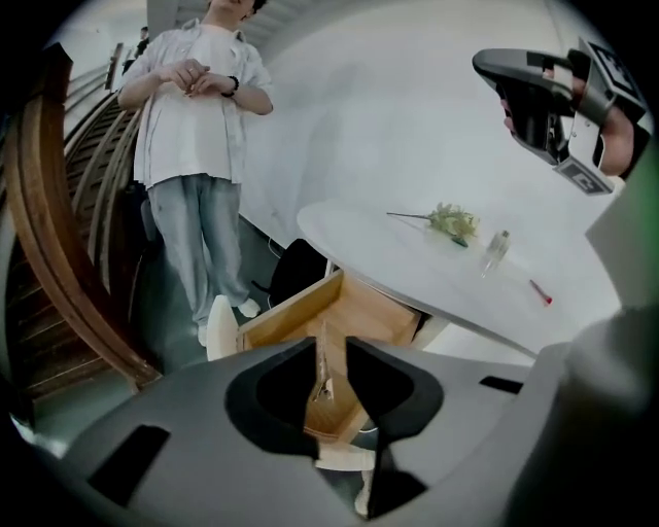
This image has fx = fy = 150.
Looking at this photo, is the flower sprig @ (451, 220) or the open wooden drawer @ (283, 315) farther from where the picture was taken? flower sprig
What distance is the point at (442, 211) from the camera at? I need it in cm. Number only. 46.4
Calculate the distance from the point at (346, 130) to the flower sprig @ (451, 220). I need it in cm. Number only. 73.2
